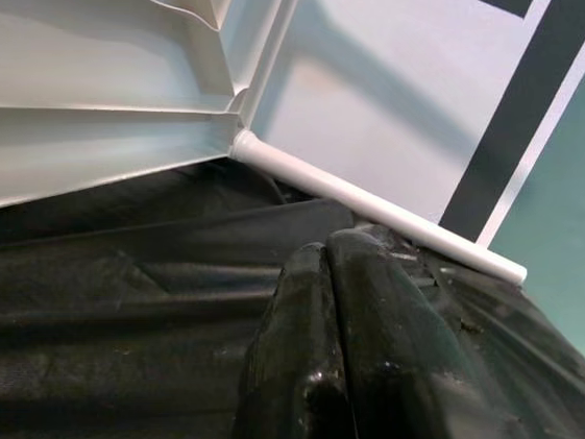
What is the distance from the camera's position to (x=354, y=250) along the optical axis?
77 mm

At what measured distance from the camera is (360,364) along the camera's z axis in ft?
0.19

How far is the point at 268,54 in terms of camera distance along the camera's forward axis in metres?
0.38

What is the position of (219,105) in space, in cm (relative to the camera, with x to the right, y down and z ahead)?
(-5.7, -8.8, 32.5)

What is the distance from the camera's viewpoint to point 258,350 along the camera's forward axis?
0.06m

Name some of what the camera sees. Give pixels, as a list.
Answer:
- ribbed underside (97, 87)

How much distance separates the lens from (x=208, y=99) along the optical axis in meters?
0.30

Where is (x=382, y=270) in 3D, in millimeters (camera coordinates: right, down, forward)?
(15, 9, 71)

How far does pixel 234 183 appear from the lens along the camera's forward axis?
1.270 ft

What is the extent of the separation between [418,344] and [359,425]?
14mm

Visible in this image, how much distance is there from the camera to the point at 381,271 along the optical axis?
2.79 inches

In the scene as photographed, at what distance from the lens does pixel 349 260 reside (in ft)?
0.25
